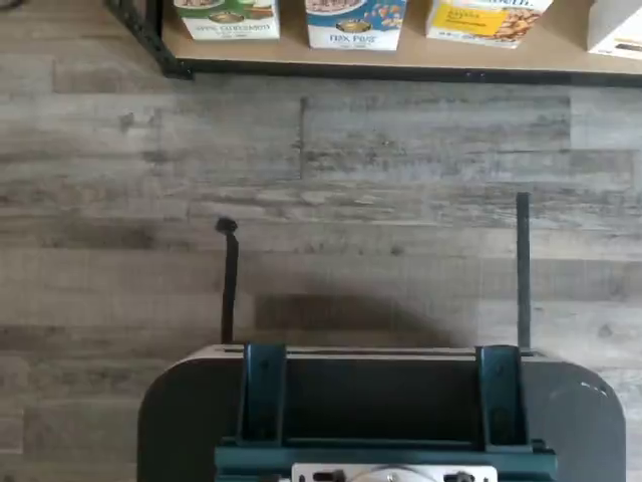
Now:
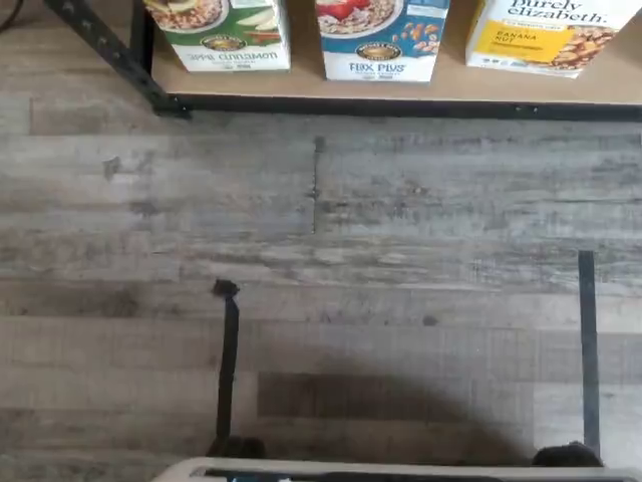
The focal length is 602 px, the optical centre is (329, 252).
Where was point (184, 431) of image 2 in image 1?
[193, 342]
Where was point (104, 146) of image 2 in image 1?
[119, 103]
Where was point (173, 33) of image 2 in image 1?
[184, 9]
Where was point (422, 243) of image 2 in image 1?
[390, 187]
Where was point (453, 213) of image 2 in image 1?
[416, 161]
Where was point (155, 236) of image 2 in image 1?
[166, 181]
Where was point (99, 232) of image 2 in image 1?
[117, 177]
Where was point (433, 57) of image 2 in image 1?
[398, 31]
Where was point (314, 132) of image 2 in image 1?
[300, 92]
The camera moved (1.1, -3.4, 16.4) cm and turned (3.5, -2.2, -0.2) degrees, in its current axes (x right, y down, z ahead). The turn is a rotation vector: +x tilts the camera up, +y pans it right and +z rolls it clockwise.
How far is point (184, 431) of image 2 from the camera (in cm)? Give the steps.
Same point in image 1: (193, 342)
Lens distortion: small
With the camera's turn undone = (193, 342) rotated by (-3.5, 2.2, 0.2) degrees = (215, 379)
Disparity in y = 379 - 431 = -52 px
Pixels from centre = 379 - 252 = 127 px
Depth = (focal length * move down - pixels from centre * move ahead) / disparity = (602 * (-3.4) - 127 * 16.4) / (-52) = (-2046.8 - 2082.8) / (-52) = -4129.6 / (-52) = 79.4 cm
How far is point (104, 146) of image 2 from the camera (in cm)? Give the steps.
Same point in image 1: (119, 103)
Lens distortion: small
With the camera's turn undone = (119, 103) rotated by (-3.5, 2.2, 0.2) degrees = (148, 142)
Disparity in x = 148 - 104 = 44 px
Pixels from centre = 148 - 329 = -181 px
Depth = (focal length * move right - pixels from centre * move ahead) / disparity = (602 * 1.1 - (-181) * 16.4) / 44 = (662.2 - (-2968.4)) / 44 = 3630.6 / 44 = 82.5 cm
